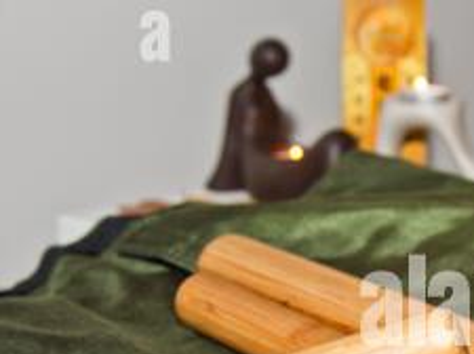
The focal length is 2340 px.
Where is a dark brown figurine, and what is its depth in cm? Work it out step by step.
Position in the image: (270, 138)
Endpoints: (253, 49), (283, 199)
Size in the image = √((283 - 253)² + (199 - 49)²) = 153 px
Real size ≈ 13.8 cm
Depth = focal length · real size / size in the image = 2340 · 13.8 / 153 = 211.1 cm
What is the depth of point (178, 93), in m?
2.430
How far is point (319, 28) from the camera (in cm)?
255.5
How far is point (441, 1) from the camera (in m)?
2.674
